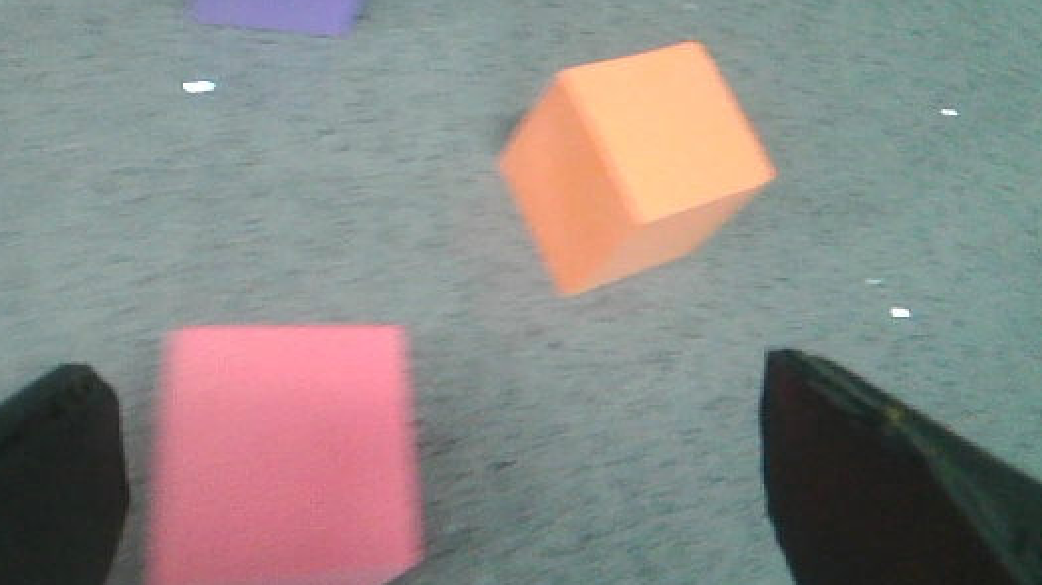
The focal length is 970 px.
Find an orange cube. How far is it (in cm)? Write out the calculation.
Position in the image: (638, 155)
Edge pixels: (521, 211), (739, 107)
Size in the image = √((739 - 521)² + (211 - 107)²) = 242 px
Physical size ≈ 8.5 cm
Distance from the camera = focal length × physical size / size in the image = 970 × 8.5 / 242 = 34.1 cm
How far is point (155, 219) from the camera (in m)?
0.321
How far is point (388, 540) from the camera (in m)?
0.234
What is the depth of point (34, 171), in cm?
31.7
